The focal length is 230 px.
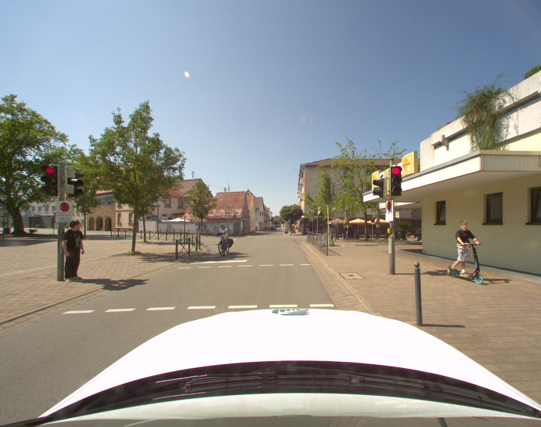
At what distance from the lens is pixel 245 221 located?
42.0 metres

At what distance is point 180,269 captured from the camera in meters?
8.21

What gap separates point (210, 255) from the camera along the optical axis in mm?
12868

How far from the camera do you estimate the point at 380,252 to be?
1044cm

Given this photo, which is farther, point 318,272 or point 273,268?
point 273,268

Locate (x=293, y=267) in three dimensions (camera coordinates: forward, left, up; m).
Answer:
(7.53, -0.78, -1.81)

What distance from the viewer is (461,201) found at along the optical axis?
317 inches

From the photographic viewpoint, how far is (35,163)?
34.2 meters

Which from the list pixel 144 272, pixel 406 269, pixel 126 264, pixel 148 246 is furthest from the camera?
pixel 148 246

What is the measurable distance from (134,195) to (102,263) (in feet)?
13.2

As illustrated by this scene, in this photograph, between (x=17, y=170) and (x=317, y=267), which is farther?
(x=17, y=170)

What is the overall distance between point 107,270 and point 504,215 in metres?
13.0

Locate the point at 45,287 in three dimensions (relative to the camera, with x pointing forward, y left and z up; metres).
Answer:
(5.97, 5.51, -1.82)

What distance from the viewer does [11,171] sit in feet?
94.1

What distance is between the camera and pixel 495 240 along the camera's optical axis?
6.69 meters

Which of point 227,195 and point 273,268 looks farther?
point 227,195

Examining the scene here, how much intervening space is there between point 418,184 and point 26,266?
14.4 m

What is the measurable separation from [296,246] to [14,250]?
1669 centimetres

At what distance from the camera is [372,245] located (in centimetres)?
1432

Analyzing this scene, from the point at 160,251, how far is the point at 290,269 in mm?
10289

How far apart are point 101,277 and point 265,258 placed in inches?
228

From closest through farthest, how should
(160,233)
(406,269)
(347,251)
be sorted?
(406,269) → (347,251) → (160,233)

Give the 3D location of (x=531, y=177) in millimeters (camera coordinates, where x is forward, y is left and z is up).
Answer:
(5743, -7150, 963)
